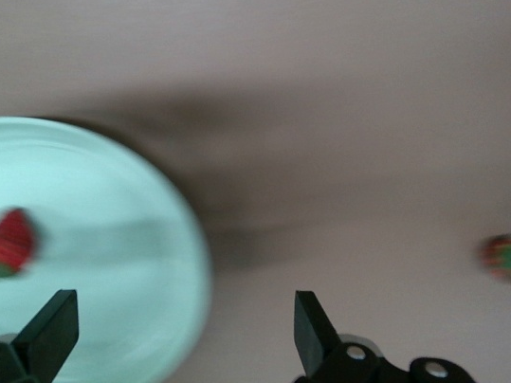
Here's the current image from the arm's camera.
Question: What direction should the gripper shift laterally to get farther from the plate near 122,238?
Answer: right

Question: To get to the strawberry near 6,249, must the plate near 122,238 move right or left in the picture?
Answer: left

